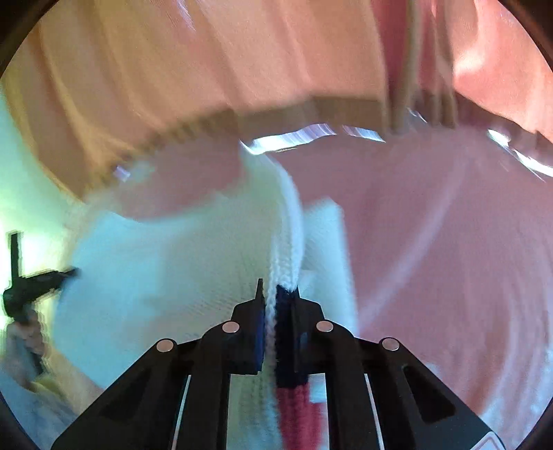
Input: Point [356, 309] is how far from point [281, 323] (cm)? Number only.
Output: 7.8
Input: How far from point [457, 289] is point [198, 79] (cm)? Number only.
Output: 48.8
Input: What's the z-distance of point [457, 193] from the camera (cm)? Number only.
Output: 20.0
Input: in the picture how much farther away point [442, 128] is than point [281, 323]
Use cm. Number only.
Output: 18.5
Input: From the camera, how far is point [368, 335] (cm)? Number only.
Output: 13.4
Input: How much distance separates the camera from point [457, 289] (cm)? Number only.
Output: 12.9
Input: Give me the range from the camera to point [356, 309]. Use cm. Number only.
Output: 14.8
